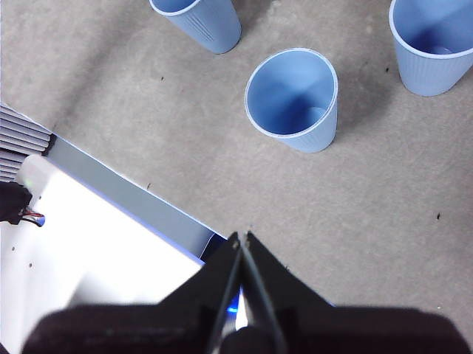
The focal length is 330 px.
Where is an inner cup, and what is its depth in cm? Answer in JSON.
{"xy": [291, 88], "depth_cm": 33.5}
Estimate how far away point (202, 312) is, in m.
0.062
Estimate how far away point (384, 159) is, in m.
0.354
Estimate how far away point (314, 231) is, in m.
0.367
